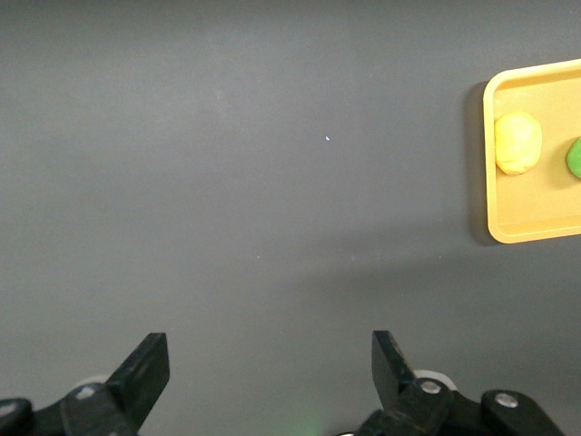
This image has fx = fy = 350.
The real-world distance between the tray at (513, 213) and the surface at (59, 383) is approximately 86.8 cm.
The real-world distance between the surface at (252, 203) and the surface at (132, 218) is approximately 20.6 cm.
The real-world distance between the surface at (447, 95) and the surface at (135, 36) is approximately 48.8 cm.
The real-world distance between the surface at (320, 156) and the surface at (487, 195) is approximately 27.1 cm.
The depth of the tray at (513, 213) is 57.7 cm.
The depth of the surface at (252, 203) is 58.2 cm.
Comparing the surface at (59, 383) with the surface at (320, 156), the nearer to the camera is the surface at (320, 156).
